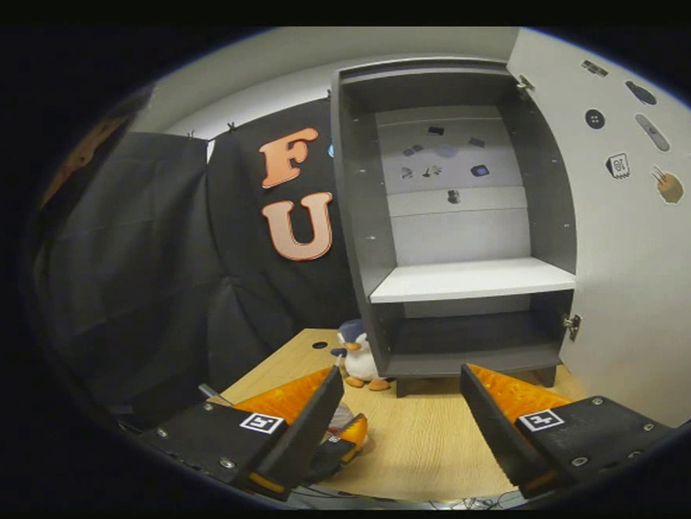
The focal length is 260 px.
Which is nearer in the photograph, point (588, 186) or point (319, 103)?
point (588, 186)

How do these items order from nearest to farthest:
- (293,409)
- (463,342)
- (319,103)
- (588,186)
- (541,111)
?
1. (293,409)
2. (588,186)
3. (541,111)
4. (463,342)
5. (319,103)

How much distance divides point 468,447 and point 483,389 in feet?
1.19

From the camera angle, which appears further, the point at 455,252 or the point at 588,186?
the point at 455,252

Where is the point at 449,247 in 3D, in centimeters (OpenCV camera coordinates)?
(28.8, -4.0, 66.1)

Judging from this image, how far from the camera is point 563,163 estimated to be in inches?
11.72

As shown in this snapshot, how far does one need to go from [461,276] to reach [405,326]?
29.3 centimetres

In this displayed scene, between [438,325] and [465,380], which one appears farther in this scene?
[438,325]

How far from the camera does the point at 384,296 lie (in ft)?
1.49

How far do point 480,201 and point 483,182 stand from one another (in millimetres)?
69

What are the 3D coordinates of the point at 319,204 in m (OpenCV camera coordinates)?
(-0.112, -0.248, 0.998)

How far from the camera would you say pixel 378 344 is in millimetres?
475

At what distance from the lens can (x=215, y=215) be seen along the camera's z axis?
1.18 meters

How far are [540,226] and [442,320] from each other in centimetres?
41.9

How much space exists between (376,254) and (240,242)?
0.85 metres

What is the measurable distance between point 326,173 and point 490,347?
0.91 m

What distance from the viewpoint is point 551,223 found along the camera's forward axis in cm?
41.0

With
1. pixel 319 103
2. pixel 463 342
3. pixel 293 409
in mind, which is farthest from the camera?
pixel 319 103

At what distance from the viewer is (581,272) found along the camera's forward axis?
0.914ft

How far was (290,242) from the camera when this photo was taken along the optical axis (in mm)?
1062

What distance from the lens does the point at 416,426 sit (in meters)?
0.37

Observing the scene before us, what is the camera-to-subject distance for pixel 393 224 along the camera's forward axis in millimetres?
700

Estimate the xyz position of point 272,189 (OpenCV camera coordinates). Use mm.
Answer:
(-338, -354, 1067)
